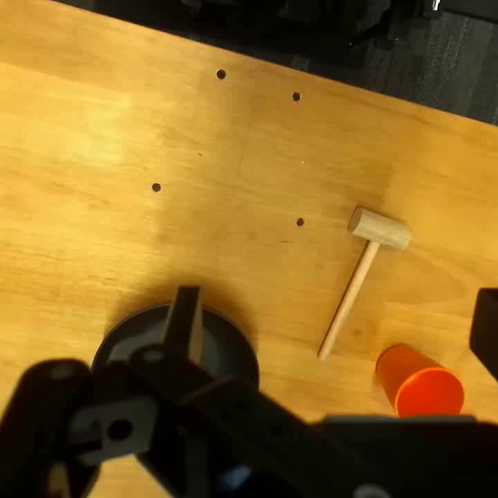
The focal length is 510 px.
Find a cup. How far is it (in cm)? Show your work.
Pixel: (403, 374)
Edges: (379, 381), (457, 378)
Size in the image = √((457 - 379)² + (381 - 378)²) = 78 px
True size ≈ 8.4 cm
Distance = focal length × true size / size in the image = 510 × 8.4 / 78 = 54.9 cm
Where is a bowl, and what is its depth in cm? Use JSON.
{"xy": [231, 346], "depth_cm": 56.8}
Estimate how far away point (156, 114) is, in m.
0.517
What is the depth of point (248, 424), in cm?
8.5
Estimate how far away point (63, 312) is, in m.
0.555
